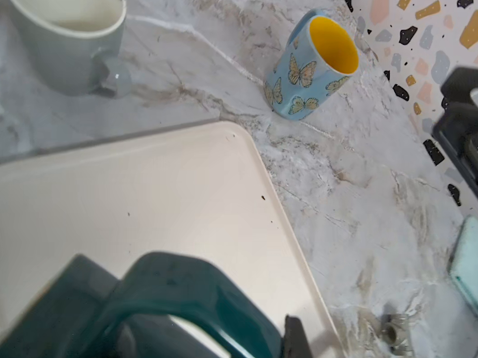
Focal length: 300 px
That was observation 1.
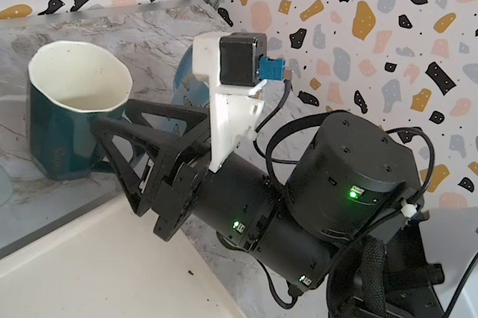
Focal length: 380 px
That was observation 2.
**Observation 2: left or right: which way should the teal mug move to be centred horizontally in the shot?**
Right

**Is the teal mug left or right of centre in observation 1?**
Right

